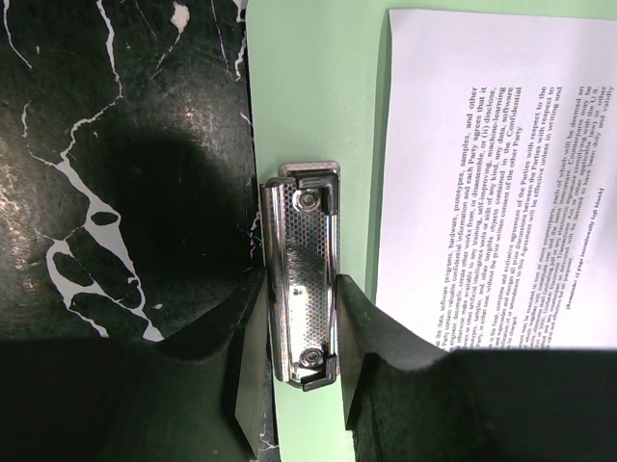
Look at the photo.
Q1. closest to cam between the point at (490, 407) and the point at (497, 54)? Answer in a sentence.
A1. Between the point at (490, 407) and the point at (497, 54), the one more in the foreground is the point at (490, 407).

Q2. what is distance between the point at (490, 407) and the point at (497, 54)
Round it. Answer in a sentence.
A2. Measured point to point, the point at (490, 407) and the point at (497, 54) are 15 centimeters apart.

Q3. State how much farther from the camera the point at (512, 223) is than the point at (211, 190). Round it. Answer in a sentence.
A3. The point at (512, 223) is more remote from the camera than the point at (211, 190) by 4 centimeters.

